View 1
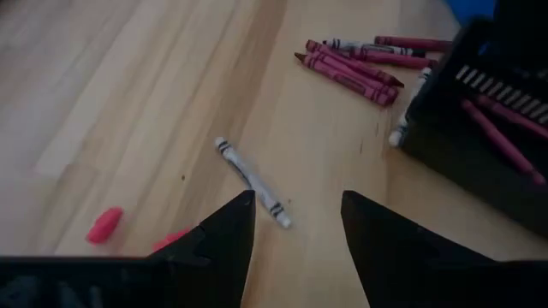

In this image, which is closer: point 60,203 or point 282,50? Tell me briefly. point 60,203
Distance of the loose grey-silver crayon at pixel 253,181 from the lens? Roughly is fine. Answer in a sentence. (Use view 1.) I'd estimate 20 cm.
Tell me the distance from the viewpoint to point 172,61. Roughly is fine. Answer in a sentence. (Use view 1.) Its depth is about 24 cm.
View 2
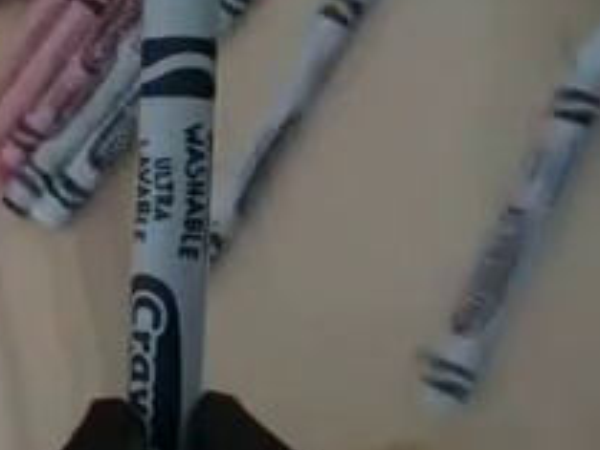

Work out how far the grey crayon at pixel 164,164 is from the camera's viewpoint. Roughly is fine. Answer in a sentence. It's about 10 cm away.
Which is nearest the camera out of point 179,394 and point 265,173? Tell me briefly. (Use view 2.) point 179,394
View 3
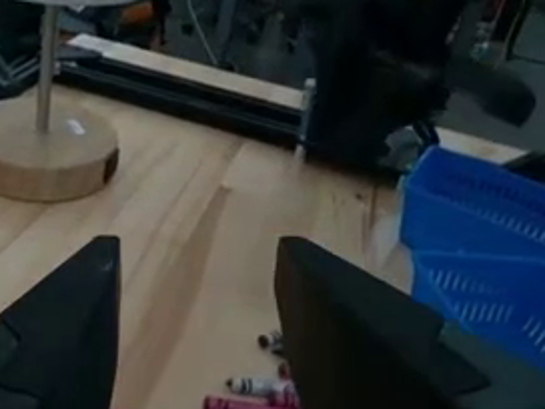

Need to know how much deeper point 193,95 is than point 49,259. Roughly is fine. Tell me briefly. Something like 28 cm.
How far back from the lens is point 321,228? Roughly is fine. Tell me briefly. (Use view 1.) Around 19 cm.
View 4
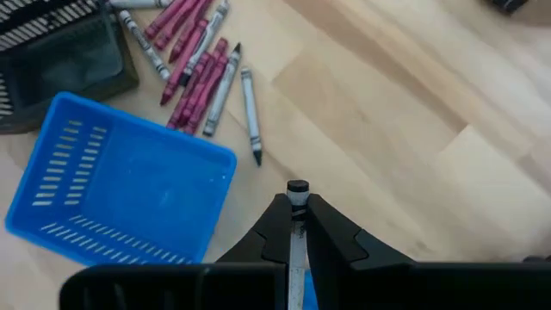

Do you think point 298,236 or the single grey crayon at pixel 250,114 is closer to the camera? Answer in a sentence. Point 298,236 sits closer.
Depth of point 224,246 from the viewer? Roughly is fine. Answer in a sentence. Point 224,246 sits about 25 cm away.
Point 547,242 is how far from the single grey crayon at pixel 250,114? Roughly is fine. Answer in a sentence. That's roughly 27 cm.
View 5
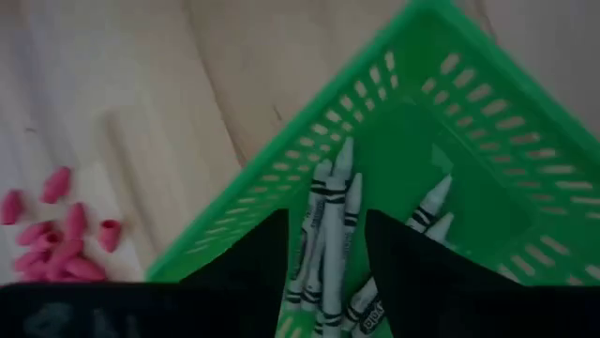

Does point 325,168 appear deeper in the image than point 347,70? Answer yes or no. Yes.
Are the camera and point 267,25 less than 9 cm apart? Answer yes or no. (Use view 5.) No.
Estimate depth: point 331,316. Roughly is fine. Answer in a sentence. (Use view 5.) That's 15 cm.
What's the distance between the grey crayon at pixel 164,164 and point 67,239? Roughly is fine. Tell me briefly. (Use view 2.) Around 14 cm, point to point.
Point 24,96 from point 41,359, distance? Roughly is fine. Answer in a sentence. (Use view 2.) They're about 7 cm apart.
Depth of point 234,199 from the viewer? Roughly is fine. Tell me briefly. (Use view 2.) About 22 cm from the camera.
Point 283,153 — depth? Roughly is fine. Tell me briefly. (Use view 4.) About 25 cm.
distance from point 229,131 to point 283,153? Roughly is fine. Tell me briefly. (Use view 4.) 5 cm
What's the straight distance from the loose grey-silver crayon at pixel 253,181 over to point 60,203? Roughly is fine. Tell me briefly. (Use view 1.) Straight line: 13 cm.
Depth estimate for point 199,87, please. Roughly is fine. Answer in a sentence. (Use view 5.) It's 17 cm away.
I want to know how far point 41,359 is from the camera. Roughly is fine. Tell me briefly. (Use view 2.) Around 23 cm.
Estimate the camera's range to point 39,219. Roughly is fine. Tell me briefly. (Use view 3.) Roughly 50 cm.
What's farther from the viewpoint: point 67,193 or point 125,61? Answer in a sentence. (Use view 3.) Point 125,61 is farther.
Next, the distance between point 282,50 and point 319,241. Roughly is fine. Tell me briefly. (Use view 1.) Roughly 17 cm in a straight line.
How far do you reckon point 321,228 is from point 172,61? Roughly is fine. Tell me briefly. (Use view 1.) About 19 cm apart.
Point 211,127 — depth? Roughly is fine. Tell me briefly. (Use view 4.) 25 cm, roughly.
